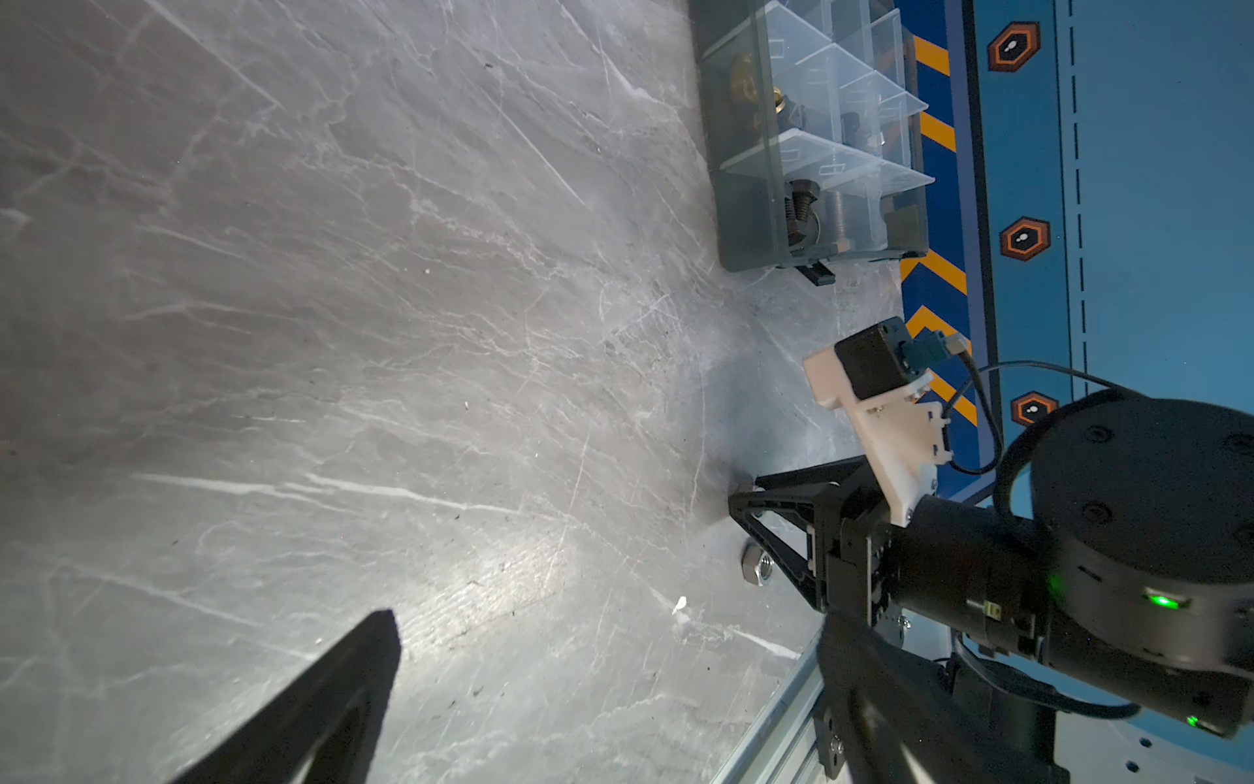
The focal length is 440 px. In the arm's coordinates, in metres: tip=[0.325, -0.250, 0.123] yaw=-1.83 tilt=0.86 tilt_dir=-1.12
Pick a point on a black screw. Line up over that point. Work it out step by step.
Black screw: at (1099, 515)
Where the gripper would land: (440, 533)
Gap right in the picture ≈ 0.151 m
Gap up in the picture ≈ 0.012 m
Picture right, in the arm's axes = (cos(yaw), sin(yaw)) = (cos(-1.83), sin(-1.83)) = (-0.256, -0.967)
Picture up, in the arm's axes = (-sin(yaw), cos(yaw)) = (0.967, -0.256)
Move = gap right × picture right + gap up × picture up = 0.151 × (-0.256, -0.967) + 0.012 × (0.967, -0.256) = (-0.027, -0.149) m
Target = tip + move = (0.325, -0.250) + (-0.027, -0.149) = (0.298, -0.399) m
Distance to move = √((-0.027)² + (-0.149)²) = 0.151 m
Lined up before moving (within 0.02 m)? 0.151 ≥ 0.02, so no
